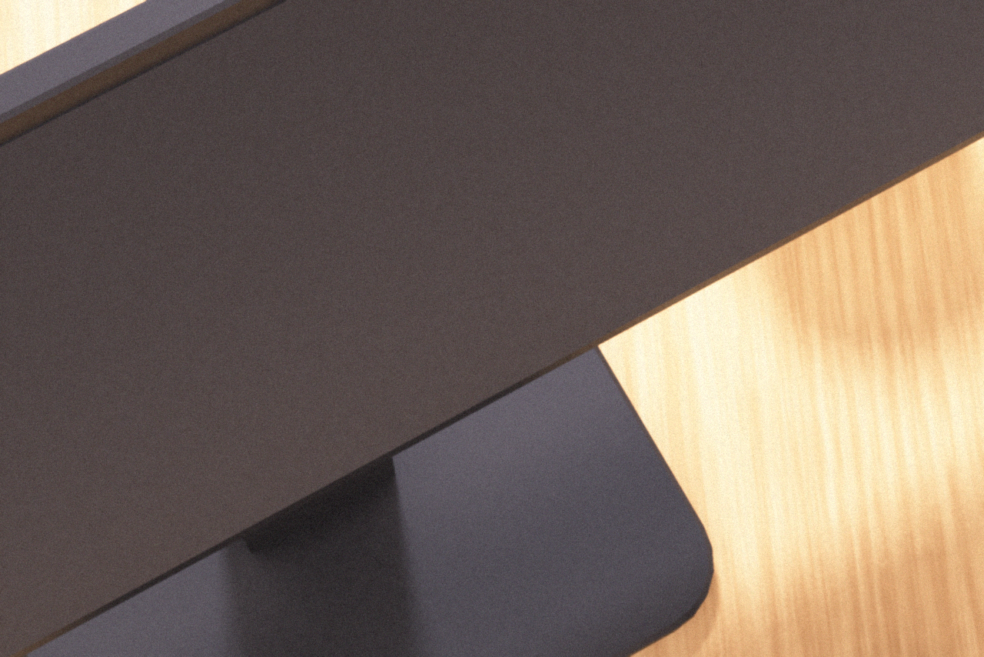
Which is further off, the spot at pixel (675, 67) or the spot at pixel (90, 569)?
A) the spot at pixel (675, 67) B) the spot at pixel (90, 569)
B
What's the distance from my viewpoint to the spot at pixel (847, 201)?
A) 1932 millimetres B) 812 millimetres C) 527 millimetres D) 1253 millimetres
B
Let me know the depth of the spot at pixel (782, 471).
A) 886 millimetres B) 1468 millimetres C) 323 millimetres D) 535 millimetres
A
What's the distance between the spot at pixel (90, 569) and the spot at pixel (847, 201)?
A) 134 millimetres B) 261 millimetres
B
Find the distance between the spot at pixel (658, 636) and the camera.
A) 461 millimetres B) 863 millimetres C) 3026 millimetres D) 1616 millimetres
B
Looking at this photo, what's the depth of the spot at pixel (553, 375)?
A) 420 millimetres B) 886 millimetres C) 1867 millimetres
B
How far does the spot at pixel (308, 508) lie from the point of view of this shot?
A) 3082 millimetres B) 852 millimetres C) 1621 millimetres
B
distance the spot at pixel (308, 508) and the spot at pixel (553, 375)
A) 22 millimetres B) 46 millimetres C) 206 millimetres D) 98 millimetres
D
